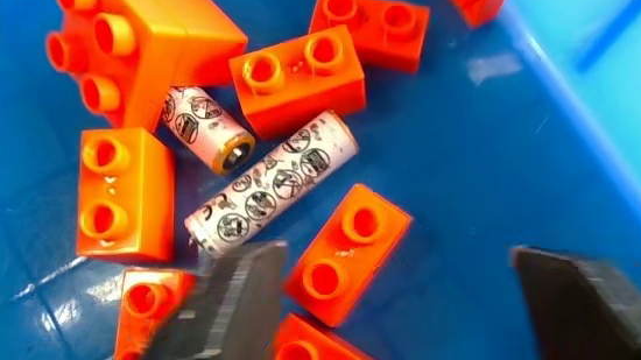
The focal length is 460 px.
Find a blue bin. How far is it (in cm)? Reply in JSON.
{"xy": [573, 125], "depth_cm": 12.7}
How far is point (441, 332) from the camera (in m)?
0.12
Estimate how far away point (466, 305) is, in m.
0.12
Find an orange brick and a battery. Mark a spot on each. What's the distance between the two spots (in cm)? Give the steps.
Orange brick: pixel (328, 282), depth ≈ 11.2 cm
Battery: pixel (322, 146), depth ≈ 12.0 cm
Offset in the image plane ≈ 3.5 cm
Depth offset = 12.0 - 11.2 = 0.8 cm
Straight-line distance = √(offset in the image plane² + depth offset²) = √(3.5² + 0.8²) = 3.6 cm
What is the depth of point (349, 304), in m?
0.11
